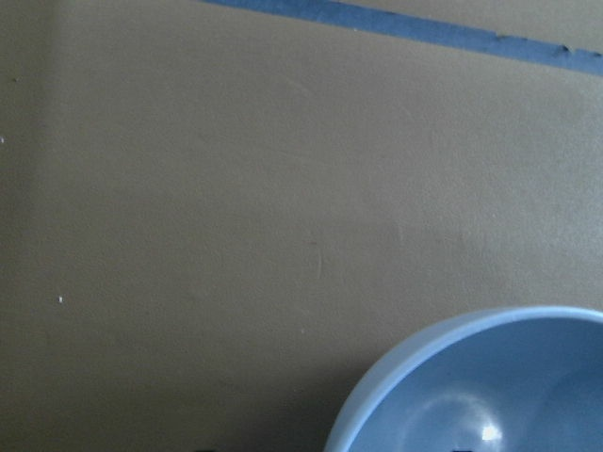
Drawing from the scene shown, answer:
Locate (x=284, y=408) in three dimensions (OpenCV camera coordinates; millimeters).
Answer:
(-7, 71, 173)

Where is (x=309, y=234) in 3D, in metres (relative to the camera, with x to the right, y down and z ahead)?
(0.003, 0.003, 0.174)

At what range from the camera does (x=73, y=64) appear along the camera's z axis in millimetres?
166

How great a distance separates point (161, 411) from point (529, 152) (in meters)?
0.182

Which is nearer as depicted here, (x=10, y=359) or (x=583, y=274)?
(x=10, y=359)

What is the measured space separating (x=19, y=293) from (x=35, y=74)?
8.2cm

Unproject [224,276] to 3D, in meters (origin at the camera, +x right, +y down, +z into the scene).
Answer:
(-0.030, 0.019, 0.171)

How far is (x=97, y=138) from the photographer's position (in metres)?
0.167

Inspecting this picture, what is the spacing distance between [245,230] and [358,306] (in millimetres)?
54

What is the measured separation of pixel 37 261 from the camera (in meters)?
0.164

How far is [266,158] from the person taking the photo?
0.173 meters

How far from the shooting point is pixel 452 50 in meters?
0.181

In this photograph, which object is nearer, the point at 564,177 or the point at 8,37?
the point at 8,37

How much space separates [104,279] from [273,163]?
3.09 inches

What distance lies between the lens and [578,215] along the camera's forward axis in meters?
0.186

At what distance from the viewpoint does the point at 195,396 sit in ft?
0.555

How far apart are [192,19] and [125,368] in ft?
0.450

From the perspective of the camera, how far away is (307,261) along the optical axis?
174 mm

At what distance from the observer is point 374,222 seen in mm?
177

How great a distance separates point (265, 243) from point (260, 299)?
0.073ft
